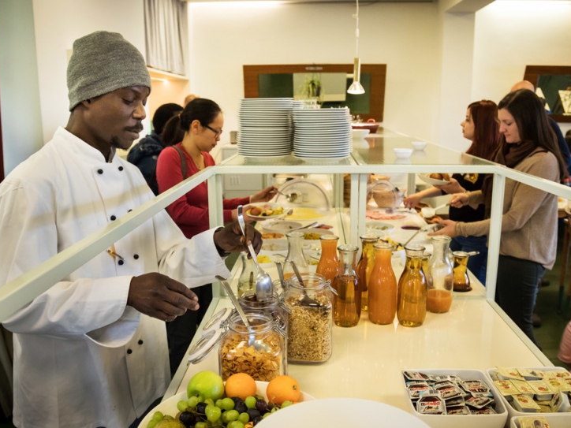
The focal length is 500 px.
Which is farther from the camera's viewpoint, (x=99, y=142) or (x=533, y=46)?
(x=533, y=46)

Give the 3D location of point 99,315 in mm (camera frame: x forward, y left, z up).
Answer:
(995, 376, -206)

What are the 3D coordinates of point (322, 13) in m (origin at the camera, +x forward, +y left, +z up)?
(6.84, -0.50, 2.77)

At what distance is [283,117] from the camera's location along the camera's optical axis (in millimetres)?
1841

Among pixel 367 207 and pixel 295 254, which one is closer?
pixel 295 254

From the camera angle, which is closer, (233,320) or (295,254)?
(233,320)

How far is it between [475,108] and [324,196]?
3.57 ft

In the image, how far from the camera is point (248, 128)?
1.82m

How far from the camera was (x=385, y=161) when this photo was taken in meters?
1.68

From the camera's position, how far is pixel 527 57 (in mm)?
6942

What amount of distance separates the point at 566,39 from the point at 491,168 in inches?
259

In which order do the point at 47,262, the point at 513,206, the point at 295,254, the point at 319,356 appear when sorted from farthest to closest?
the point at 513,206
the point at 295,254
the point at 319,356
the point at 47,262

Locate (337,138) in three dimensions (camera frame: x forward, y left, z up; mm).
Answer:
(1752, -184, 267)

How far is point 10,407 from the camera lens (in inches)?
96.6

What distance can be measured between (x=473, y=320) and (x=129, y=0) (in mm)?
4345

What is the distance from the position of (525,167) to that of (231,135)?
4.79 metres

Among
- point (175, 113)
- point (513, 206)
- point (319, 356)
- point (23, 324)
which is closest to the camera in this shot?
point (23, 324)

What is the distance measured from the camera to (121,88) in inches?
49.9

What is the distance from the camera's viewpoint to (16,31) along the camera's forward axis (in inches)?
114

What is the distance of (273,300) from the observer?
1187mm

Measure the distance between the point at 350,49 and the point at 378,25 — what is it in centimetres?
49

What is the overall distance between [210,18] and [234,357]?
21.8 ft

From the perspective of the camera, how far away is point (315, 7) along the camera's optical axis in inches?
269
